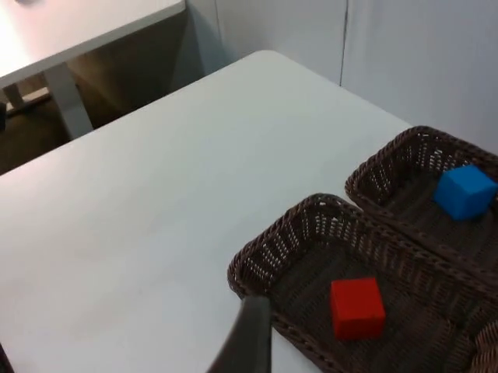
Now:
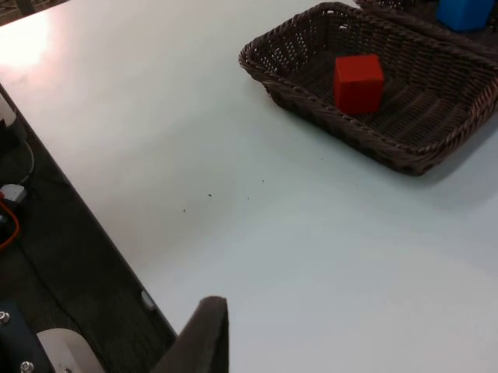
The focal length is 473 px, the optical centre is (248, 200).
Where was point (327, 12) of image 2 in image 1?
[319, 203]
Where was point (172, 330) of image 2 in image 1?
out of view
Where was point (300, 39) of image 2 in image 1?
[292, 235]
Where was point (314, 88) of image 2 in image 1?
[309, 297]
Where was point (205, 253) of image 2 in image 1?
out of view
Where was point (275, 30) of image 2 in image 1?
[265, 233]
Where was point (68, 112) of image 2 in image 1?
[41, 320]
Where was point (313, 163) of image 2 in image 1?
out of view
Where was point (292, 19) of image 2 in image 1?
[283, 219]
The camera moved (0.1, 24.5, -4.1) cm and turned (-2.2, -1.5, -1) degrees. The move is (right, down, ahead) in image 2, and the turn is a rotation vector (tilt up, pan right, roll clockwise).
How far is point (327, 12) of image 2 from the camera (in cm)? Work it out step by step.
Same point in image 1: (319, 203)
Lens distortion: small
With the camera's turn undone = (319, 203) rotated by (2.2, 1.5, 1) degrees = (332, 186)
Parallax in y = 186 − 12 = 174 px
Pixels from centre = 186 − 200 = -14 px
Depth = (focal length × move down − pixels from centre × move ahead) / parallax = (473 × 24.5 − (-14) × (-4.1)) / 174 = (11588.5 − 57.4) / 174 = 11531.1 / 174 = 66.3 cm
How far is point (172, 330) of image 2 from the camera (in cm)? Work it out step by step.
Same point in image 1: out of view, so can't triangulate
Estimated depth ≈ 42.9 cm
